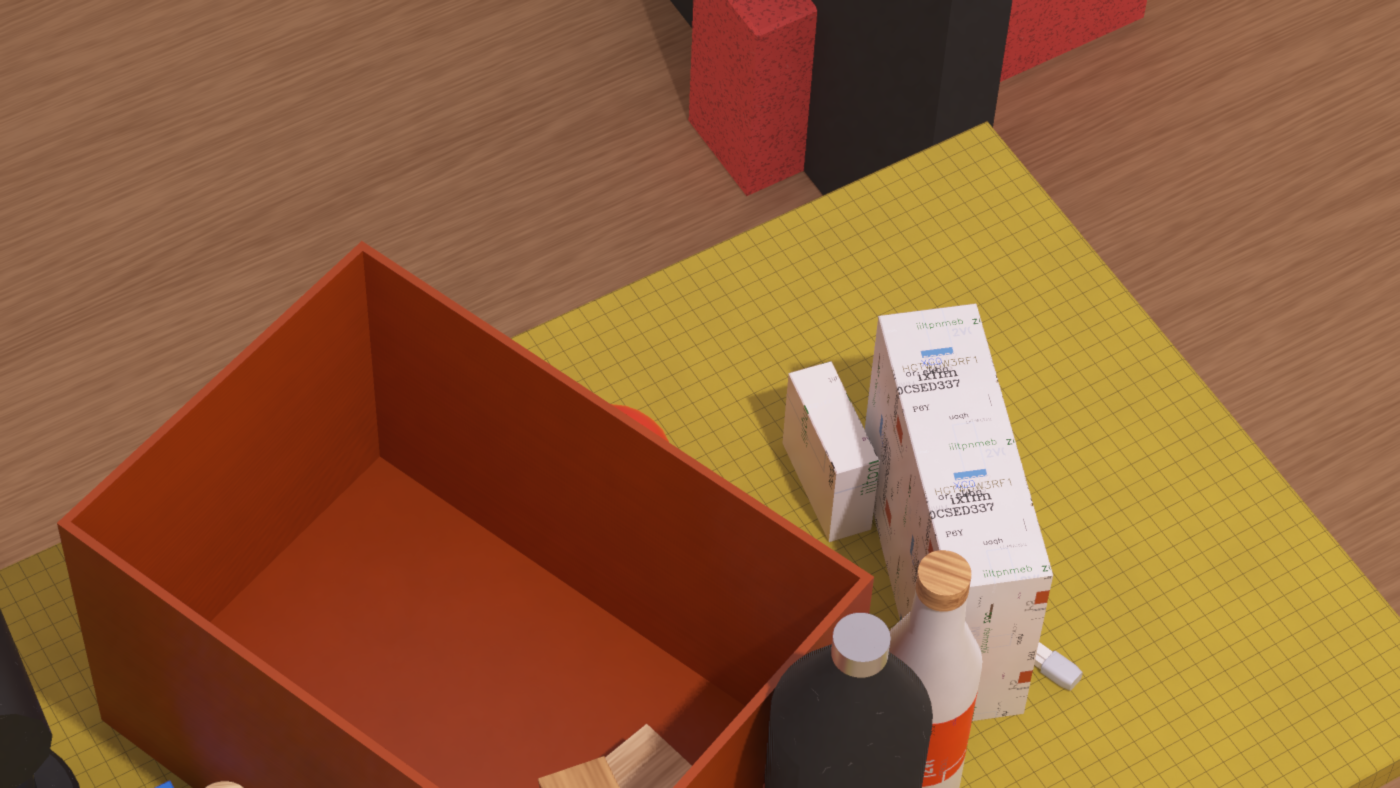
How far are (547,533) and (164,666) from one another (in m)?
0.281

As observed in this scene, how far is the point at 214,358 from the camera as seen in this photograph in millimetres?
3381

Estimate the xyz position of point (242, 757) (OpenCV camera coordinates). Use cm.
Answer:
(-26.5, 21.1, 196.1)

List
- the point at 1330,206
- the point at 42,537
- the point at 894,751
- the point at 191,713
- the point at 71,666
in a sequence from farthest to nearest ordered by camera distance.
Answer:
the point at 1330,206
the point at 42,537
the point at 71,666
the point at 191,713
the point at 894,751

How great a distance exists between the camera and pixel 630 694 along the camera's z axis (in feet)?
6.885

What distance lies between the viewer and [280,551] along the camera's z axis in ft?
7.053

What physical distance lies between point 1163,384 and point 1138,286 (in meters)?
1.228

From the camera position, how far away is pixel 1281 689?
211.8cm

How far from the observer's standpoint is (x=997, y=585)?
1.970m

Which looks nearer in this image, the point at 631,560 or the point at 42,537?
the point at 631,560

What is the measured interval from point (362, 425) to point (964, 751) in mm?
439

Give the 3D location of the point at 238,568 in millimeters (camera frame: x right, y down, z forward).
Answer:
(-288, 109, 2113)

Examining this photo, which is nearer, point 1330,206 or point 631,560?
point 631,560

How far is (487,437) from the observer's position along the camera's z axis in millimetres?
2079

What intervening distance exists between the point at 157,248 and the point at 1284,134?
1.191 metres

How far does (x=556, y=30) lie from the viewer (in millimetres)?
3648

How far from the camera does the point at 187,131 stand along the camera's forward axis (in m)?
3.551

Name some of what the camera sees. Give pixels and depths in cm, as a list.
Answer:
- box (830, 451): 211.7 cm
